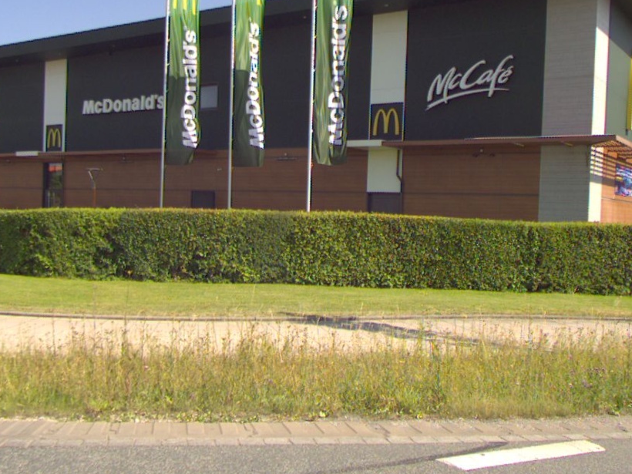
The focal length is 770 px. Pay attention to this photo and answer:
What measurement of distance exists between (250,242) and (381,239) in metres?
2.92

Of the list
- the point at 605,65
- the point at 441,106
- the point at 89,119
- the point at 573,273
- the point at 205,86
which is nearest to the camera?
the point at 573,273

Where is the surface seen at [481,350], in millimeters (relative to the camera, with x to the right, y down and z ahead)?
(1874, 1249, 8915)

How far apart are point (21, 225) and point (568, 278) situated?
12.5m

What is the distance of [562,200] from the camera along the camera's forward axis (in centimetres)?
2457

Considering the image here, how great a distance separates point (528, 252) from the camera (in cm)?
1780

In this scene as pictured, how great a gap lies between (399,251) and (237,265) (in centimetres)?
370

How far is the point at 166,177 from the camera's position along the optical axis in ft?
110

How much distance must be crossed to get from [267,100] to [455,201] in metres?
8.96

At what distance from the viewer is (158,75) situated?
1338 inches

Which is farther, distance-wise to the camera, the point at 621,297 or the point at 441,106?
the point at 441,106

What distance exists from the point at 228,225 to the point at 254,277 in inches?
49.8

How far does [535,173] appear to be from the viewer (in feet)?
82.1

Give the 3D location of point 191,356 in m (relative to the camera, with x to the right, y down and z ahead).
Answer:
(-1.31, 1.21, 7.94)

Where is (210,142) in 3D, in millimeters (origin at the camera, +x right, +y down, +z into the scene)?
(-4529, -3856, 32282)

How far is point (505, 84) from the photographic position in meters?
25.4

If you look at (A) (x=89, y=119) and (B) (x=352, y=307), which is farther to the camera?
(A) (x=89, y=119)

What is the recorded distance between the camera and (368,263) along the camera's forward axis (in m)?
17.2

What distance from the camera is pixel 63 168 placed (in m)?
37.4

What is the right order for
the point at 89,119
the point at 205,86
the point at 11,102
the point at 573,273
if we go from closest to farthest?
the point at 573,273 < the point at 205,86 < the point at 89,119 < the point at 11,102

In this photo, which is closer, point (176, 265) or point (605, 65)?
point (176, 265)

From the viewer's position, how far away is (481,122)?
2595 centimetres

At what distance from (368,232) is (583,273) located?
509 centimetres
